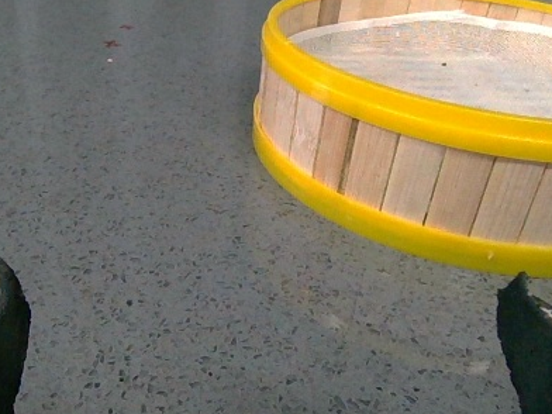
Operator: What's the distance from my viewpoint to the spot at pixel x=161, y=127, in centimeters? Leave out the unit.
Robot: 32.1
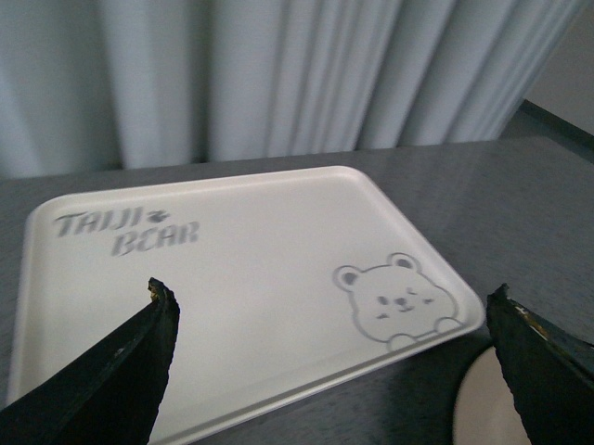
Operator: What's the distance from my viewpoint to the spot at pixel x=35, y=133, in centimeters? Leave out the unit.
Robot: 37.9
